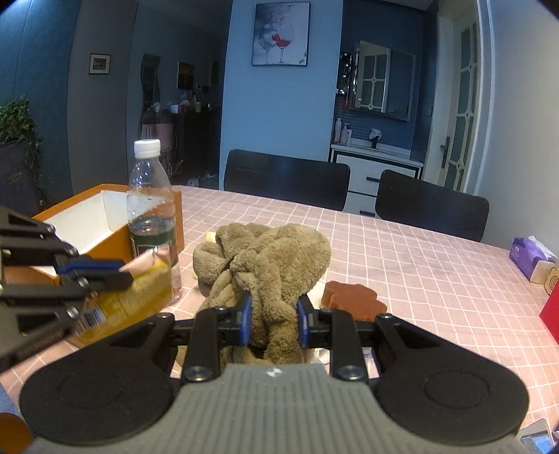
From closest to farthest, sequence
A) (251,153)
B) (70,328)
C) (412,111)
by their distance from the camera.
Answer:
(70,328) < (251,153) < (412,111)

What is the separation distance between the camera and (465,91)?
1.245 meters

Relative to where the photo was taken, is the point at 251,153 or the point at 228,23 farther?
the point at 228,23

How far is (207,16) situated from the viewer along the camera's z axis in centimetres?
249.1

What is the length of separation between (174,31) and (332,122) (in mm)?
2477

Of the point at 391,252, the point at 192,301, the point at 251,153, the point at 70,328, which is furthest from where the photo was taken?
the point at 251,153

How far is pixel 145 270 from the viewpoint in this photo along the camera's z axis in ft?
0.634

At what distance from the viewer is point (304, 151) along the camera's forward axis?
1.983 metres

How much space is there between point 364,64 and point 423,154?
3.436 ft

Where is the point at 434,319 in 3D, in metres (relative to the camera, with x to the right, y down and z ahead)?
(0.260, 0.138, 0.360)

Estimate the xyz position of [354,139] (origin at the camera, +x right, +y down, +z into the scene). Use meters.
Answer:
(0.743, -0.922, 2.341)

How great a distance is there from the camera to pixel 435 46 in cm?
141.7

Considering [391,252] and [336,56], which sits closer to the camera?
[391,252]

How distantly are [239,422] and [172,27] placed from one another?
3.678 m

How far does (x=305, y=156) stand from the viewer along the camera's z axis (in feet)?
6.567

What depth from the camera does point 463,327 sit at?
33.9cm

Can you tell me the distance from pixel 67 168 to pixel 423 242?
2.551m

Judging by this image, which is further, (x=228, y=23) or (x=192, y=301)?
(x=228, y=23)

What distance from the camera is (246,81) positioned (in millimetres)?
1850

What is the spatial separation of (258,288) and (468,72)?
198.8cm

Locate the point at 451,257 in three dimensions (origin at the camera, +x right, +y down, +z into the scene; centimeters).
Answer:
(44.5, 5.6, 56.0)

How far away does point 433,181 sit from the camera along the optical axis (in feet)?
5.799

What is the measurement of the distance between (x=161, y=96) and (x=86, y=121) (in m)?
1.184
